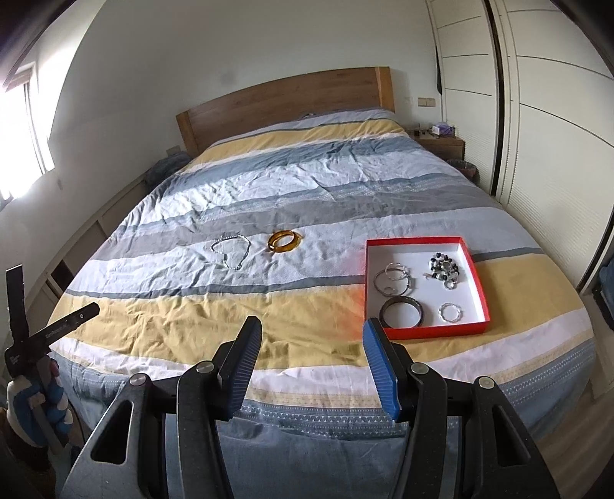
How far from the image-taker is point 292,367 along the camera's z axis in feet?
1.102

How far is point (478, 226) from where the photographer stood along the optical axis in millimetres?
479

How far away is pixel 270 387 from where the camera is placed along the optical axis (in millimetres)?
299

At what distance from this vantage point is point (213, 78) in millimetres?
1421

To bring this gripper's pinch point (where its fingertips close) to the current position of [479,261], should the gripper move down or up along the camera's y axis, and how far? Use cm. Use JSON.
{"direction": "up", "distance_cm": 3.6}

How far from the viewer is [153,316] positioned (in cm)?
44.3

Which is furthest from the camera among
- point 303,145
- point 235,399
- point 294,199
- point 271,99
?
point 271,99

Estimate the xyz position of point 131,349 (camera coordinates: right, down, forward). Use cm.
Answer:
(-40.8, 19.7, 39.1)

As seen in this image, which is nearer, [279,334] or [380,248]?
[279,334]

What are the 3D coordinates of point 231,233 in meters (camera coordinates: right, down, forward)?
(-0.233, -0.082, 0.654)

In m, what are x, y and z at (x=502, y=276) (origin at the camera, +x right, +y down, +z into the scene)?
(0.375, 0.029, 0.356)

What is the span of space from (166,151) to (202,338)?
2253 millimetres

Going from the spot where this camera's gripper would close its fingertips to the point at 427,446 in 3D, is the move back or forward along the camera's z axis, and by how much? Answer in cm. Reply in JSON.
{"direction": "back", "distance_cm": 8.7}

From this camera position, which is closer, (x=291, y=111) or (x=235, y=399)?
(x=235, y=399)

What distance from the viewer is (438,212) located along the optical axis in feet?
1.809

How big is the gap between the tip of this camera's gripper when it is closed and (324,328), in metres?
0.257

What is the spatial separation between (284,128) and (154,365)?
1.585m

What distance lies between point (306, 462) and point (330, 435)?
0.173 ft

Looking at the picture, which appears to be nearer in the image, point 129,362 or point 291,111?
point 129,362

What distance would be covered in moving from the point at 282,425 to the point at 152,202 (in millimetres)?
1341

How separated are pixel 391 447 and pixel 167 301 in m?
0.533

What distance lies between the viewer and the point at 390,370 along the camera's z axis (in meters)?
0.077

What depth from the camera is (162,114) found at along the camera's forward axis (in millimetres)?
1564

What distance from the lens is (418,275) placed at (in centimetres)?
41.9

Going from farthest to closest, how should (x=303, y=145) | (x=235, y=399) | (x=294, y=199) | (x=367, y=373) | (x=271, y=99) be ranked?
(x=271, y=99) → (x=303, y=145) → (x=294, y=199) → (x=367, y=373) → (x=235, y=399)

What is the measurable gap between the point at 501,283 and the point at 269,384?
447 mm

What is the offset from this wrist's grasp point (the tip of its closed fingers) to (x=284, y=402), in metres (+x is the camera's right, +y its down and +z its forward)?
(-0.039, 0.152, 0.148)
